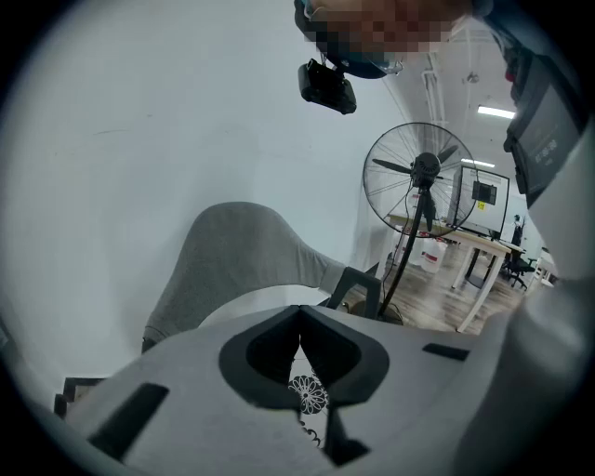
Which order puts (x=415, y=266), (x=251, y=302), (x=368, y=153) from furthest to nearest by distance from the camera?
(x=415, y=266) > (x=368, y=153) > (x=251, y=302)

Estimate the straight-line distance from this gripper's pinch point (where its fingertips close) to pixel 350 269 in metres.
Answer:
0.33

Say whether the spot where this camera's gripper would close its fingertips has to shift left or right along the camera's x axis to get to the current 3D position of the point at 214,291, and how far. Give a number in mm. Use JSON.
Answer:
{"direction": "left", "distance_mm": 222}

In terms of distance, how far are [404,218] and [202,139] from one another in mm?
1095

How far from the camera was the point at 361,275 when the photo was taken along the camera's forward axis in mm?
369

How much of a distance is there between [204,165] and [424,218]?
1.15m

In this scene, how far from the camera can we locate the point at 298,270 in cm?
46.1

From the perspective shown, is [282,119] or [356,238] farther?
[356,238]

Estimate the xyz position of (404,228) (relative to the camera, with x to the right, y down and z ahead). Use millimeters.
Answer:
(698, -64, 789)

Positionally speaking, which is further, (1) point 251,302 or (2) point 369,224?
(2) point 369,224

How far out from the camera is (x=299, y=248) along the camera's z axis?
1.484 feet

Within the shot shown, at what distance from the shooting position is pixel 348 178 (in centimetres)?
79.9

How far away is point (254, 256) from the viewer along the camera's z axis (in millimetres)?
408

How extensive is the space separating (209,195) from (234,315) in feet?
1.61

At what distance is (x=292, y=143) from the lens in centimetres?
50.5

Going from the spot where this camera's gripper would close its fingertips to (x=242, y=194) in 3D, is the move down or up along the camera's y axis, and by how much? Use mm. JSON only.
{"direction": "up", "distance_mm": 200}

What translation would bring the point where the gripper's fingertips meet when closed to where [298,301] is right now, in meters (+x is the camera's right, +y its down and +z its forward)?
(-0.003, 0.330, 0.691)

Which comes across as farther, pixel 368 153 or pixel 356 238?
pixel 356 238

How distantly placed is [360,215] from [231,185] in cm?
91.6

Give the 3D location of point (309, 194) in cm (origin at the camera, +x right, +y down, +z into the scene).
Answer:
(5.1, -20.1, 63.3)

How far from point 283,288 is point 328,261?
358 millimetres

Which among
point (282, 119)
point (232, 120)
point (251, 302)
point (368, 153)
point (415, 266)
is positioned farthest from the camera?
point (415, 266)

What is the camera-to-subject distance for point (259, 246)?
41.7 centimetres

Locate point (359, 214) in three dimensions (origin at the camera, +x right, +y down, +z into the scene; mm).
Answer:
(462, -180, 1003)

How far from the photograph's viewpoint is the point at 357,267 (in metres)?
1.26

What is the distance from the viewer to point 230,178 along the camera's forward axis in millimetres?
403

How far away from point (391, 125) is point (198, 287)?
1.99 meters
